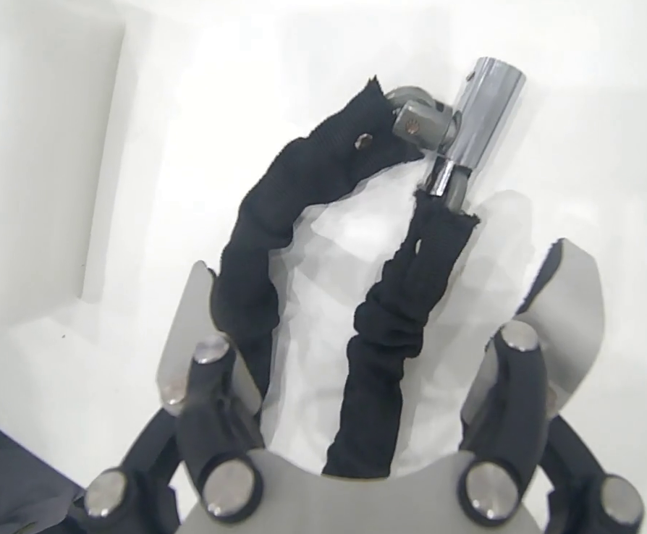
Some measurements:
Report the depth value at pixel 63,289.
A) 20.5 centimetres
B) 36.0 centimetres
A) 20.5 centimetres
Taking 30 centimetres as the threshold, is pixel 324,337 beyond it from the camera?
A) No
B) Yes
A) No
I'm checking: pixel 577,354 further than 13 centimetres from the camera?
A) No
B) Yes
A) No
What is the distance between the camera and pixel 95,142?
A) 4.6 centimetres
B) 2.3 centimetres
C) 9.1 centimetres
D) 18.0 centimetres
D) 18.0 centimetres
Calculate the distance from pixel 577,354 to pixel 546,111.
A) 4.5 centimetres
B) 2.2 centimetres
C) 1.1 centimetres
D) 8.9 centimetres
D) 8.9 centimetres
